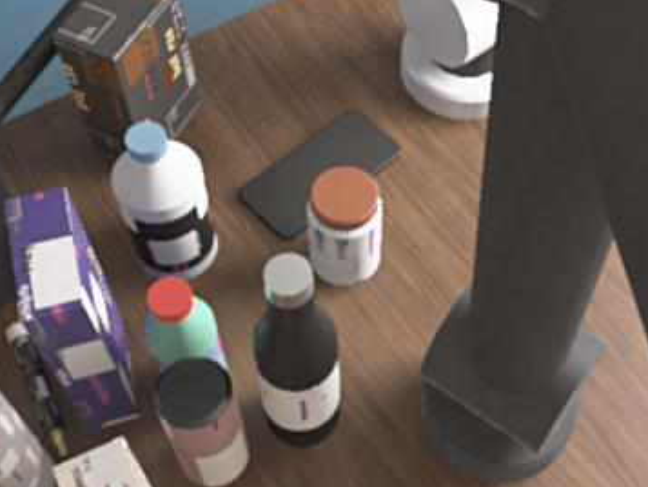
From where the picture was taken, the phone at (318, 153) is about 0.93 m away.
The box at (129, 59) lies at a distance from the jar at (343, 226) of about 0.22 m.
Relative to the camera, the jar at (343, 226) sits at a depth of 0.78 m.
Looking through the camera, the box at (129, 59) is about 0.82 m away.
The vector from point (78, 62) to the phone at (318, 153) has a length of 0.23 m.
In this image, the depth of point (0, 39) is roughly 1.17 m.
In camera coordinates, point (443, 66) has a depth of 0.94 m.
